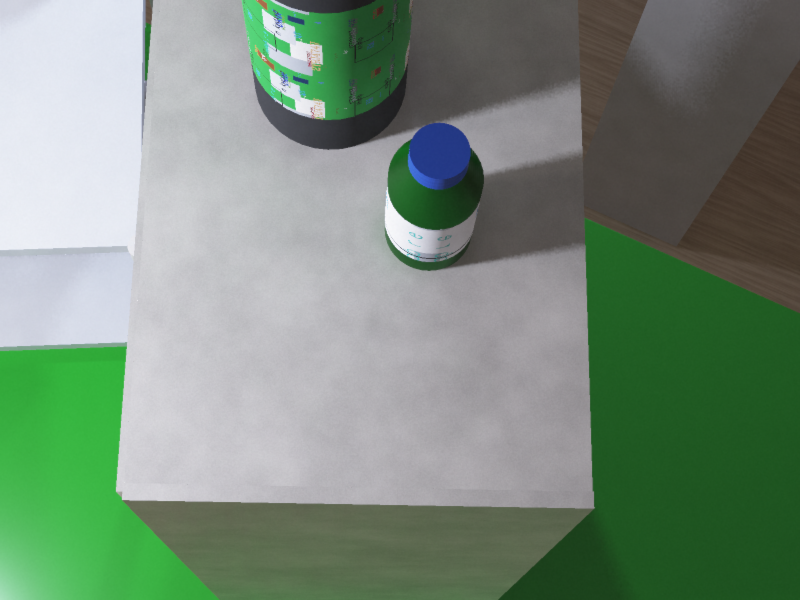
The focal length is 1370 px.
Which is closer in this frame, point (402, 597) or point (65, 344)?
point (402, 597)

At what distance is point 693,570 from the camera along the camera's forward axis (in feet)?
4.239

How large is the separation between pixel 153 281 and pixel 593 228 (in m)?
0.723

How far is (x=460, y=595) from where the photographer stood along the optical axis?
3.860 feet

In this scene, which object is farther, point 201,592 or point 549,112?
point 201,592

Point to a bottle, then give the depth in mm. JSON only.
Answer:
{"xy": [432, 197], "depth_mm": 680}

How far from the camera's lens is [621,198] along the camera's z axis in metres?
2.285

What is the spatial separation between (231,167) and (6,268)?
0.639m

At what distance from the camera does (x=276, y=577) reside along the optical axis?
3.480 ft

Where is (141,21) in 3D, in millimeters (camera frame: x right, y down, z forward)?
(-213, -230, 1131)

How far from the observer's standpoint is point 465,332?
0.752 m

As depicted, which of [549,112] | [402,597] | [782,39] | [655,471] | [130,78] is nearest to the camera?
[549,112]

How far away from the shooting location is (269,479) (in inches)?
28.52

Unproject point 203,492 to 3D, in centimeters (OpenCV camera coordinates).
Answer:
(-10.3, 10.1, 72.1)

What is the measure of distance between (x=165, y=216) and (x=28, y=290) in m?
0.618

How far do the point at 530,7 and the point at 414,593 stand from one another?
1.815ft

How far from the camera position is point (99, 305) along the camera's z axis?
4.386 ft

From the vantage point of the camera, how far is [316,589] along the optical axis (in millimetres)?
1144
